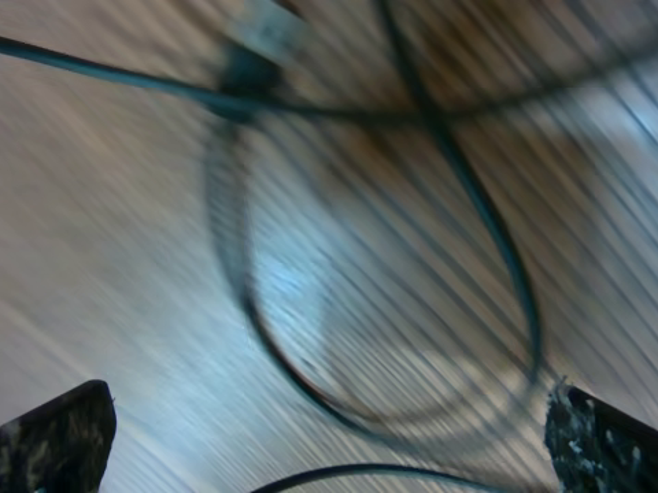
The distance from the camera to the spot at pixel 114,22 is 12 centimetres.
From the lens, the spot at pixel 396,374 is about 14 centimetres away.
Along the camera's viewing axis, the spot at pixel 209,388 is 17 centimetres out.
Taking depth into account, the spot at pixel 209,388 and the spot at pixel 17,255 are 9 centimetres apart.
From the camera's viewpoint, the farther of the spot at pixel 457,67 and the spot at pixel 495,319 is the spot at pixel 495,319.
